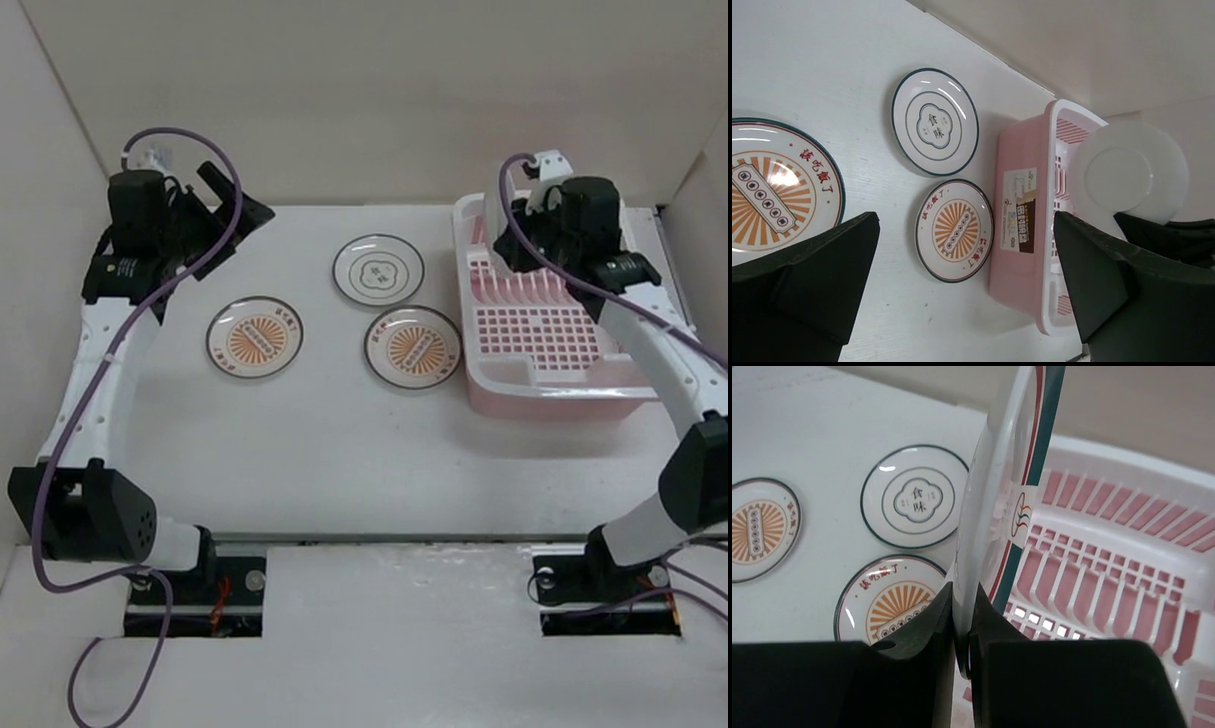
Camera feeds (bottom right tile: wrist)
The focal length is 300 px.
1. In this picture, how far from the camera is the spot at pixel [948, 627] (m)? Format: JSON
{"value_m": 0.09}
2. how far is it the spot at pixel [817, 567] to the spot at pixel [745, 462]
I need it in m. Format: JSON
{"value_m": 0.26}
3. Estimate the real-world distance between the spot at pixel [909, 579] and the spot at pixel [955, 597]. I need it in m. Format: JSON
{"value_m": 0.32}
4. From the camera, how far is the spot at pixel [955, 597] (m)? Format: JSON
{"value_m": 0.12}
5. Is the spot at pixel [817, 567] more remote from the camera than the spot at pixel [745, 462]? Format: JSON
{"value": false}
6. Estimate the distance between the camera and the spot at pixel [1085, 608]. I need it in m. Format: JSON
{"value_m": 0.38}
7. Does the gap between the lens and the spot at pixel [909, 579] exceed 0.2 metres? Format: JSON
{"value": true}
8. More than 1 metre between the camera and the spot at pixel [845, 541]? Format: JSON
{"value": false}
